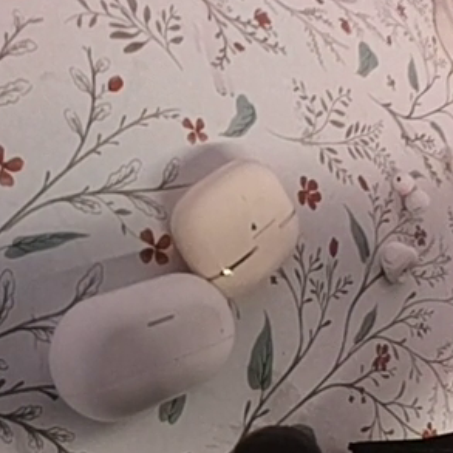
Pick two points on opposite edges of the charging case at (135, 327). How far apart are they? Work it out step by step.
Actual span ≈ 3.8 cm
Edges: (122, 287), (161, 402)
Span in pixels = √((161 − 122)² + (402 − 287)²) = 121 px
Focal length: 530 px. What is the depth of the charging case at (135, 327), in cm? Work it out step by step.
Distance from the camera = focal length × actual span ÷ span in pixels = 530 × 3.8 ÷ 121 = 16.6 cm
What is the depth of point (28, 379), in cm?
16.1
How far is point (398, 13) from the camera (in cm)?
32.6
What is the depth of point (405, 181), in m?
0.281
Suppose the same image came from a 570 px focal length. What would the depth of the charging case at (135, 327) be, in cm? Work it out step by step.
Distance from the camera = focal length × actual span ÷ span in pixels = 570 × 3.8 ÷ 121 = 17.9 cm
